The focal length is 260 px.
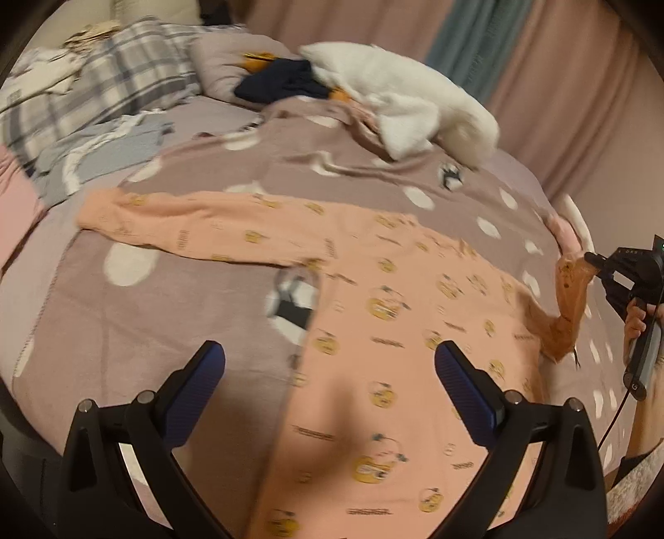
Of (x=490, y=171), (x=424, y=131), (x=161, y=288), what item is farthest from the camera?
(x=490, y=171)

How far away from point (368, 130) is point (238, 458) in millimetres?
626

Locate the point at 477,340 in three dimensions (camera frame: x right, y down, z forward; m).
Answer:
(0.182, 0.088, 0.273)

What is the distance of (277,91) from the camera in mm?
509

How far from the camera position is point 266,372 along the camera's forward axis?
0.188 metres

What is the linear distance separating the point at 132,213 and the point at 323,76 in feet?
1.877

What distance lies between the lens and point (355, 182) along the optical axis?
1.438 ft

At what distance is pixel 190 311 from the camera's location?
198 mm

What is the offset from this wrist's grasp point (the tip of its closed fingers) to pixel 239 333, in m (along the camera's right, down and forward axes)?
(-0.079, 0.019, 0.072)

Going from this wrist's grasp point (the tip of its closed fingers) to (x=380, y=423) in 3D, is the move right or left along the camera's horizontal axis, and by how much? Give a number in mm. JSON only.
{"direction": "right", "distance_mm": 40}

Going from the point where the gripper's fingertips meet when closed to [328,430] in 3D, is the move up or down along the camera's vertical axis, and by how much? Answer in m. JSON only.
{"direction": "down", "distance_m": 0.087}

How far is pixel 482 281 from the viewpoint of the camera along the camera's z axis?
365 millimetres

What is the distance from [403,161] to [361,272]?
0.354 meters

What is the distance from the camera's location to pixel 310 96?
0.528 meters

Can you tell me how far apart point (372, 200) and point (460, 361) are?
0.361m

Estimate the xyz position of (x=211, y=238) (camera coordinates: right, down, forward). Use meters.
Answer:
(-0.132, -0.035, 0.252)

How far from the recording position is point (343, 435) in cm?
16.7

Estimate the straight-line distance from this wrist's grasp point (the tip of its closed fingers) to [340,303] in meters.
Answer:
0.119

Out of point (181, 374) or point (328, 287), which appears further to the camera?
point (328, 287)

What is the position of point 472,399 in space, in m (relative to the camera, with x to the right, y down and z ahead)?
(0.049, 0.045, 0.071)

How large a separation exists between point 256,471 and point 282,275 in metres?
0.184

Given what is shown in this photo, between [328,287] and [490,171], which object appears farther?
[490,171]

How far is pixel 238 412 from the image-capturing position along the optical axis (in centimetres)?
16.0

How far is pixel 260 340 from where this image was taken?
0.671ft

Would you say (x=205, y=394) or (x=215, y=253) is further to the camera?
(x=215, y=253)

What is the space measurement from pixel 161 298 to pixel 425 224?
40.6cm

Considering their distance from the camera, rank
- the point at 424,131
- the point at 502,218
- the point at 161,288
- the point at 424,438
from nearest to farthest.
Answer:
the point at 424,438, the point at 161,288, the point at 424,131, the point at 502,218
